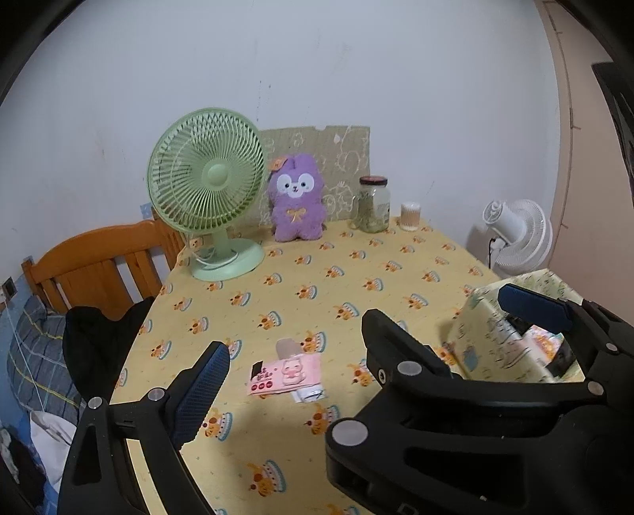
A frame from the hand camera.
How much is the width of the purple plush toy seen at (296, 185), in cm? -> Somewhere near 12.2cm.
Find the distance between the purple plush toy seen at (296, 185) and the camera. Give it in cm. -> Its depth is about 55.0cm.
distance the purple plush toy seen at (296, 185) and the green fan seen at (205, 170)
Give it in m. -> roughly 0.268m
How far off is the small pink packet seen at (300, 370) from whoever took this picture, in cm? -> 24.8cm from the camera.
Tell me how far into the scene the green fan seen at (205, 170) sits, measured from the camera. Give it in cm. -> 31.6cm, roughly.
